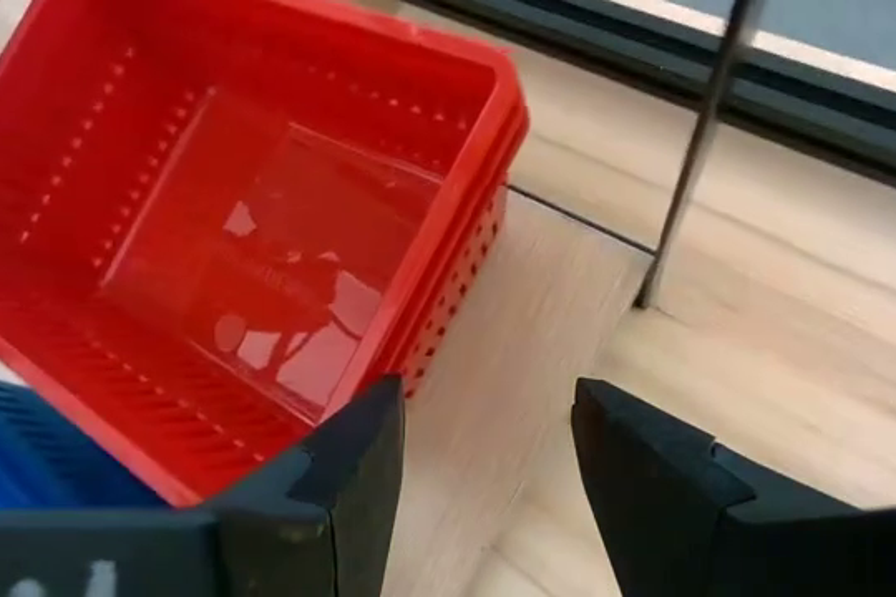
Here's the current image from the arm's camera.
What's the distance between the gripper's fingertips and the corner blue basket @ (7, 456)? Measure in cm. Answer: roughly 14.3 cm
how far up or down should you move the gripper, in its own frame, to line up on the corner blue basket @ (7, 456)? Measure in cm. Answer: It's 3.8 cm down in the gripper's frame.
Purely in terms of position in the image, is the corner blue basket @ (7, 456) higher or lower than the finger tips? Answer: In the image, the corner blue basket @ (7, 456) appears lower than the finger tips.
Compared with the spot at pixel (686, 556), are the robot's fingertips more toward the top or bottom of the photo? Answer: The robot's fingertips are closer to the top edge than the spot at pixel (686, 556).
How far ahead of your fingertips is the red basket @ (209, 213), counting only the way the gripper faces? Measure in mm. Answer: Close to 109 mm.
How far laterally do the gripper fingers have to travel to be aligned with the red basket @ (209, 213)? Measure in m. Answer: Looks like 0.100 m to the left.
